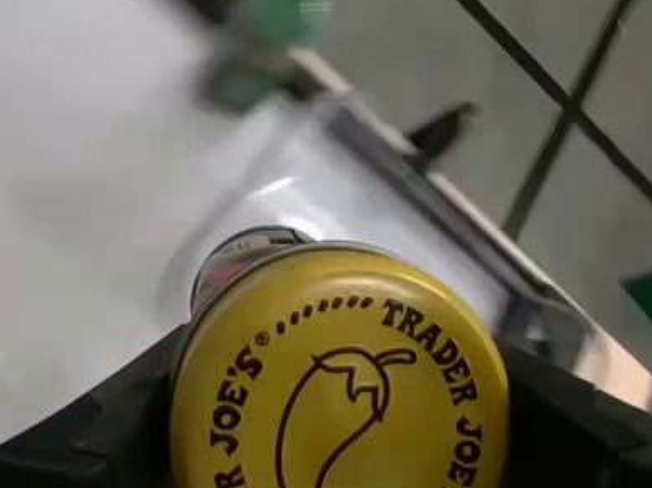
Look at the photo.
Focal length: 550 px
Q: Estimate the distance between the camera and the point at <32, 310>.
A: Around 0.313 m
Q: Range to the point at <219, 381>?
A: Around 0.071 m
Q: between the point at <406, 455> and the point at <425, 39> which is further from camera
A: The point at <425, 39>
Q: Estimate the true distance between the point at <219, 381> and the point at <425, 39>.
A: Around 1.791 m
